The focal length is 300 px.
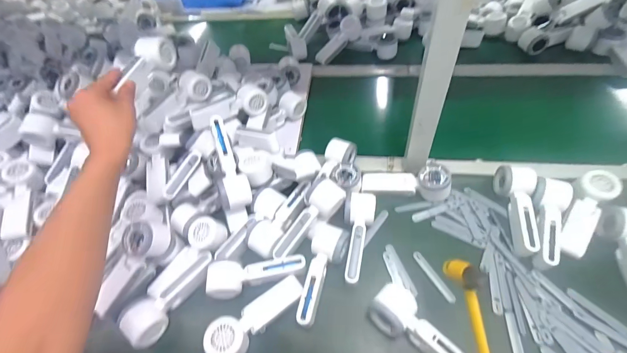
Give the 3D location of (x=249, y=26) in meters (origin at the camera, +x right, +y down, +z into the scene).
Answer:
(-0.296, -0.695, 1.406)

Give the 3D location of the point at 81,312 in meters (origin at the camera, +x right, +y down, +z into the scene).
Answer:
(-0.242, 0.141, 0.317)

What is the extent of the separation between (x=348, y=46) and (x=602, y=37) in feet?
2.21

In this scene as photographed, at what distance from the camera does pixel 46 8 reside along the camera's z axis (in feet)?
3.56

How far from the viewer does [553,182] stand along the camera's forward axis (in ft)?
1.75

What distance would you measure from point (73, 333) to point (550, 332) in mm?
612

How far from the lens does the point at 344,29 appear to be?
900 mm

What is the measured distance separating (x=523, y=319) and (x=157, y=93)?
799 mm

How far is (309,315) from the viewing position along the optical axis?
18.16 inches

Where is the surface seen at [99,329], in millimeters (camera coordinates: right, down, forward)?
(-356, 256, 508)

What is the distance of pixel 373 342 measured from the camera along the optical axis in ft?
1.50

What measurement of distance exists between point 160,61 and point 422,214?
55.6 cm

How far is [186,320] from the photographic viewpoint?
1.845 ft

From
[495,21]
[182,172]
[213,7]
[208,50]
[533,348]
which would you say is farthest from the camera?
[213,7]

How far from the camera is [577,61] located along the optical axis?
865 millimetres

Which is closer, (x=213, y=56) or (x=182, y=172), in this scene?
(x=182, y=172)

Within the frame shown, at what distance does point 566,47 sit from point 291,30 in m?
0.78

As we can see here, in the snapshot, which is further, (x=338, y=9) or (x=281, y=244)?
(x=338, y=9)

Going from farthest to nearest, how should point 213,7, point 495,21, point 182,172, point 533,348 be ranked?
point 213,7, point 495,21, point 182,172, point 533,348

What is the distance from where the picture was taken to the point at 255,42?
143.5 centimetres

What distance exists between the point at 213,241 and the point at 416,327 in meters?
0.36

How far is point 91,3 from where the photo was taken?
3.992ft

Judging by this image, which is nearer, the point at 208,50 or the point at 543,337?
the point at 543,337
